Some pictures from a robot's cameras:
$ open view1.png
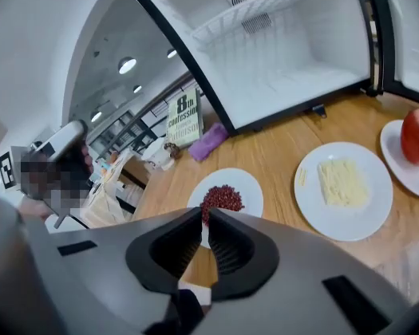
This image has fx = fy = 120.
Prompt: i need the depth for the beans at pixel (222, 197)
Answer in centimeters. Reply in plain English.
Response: The camera sees the beans at pixel (222, 197) at a depth of 23.9 centimeters.

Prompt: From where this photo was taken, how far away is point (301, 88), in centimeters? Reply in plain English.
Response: The depth of point (301, 88) is 20.9 centimeters.

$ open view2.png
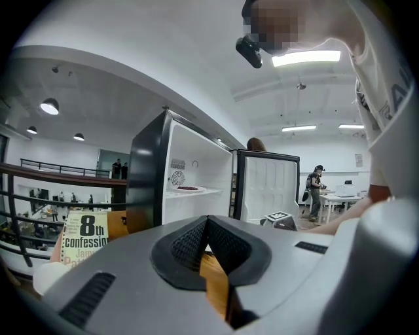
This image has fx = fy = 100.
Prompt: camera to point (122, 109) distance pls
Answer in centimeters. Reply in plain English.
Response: Point (122, 109) lies at roughly 231.4 centimeters from the camera.

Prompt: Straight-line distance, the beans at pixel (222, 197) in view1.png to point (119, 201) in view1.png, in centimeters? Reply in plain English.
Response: The distance of the beans at pixel (222, 197) in view1.png from point (119, 201) in view1.png is about 125.2 centimeters.

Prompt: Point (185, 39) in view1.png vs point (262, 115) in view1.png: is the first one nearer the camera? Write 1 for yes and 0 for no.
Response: 1

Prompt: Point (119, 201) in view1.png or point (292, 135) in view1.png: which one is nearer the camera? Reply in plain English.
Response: Comparing how far point (119, 201) in view1.png and point (292, 135) in view1.png are from the camera, the nearer is point (292, 135) in view1.png.

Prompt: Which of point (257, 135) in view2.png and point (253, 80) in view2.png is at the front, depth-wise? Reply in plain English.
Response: Between point (253, 80) in view2.png and point (257, 135) in view2.png, the nearer to the camera turns out to be point (253, 80) in view2.png.

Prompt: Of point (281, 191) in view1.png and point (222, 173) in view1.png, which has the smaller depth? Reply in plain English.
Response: Between point (222, 173) in view1.png and point (281, 191) in view1.png, the nearer to the camera turns out to be point (281, 191) in view1.png.

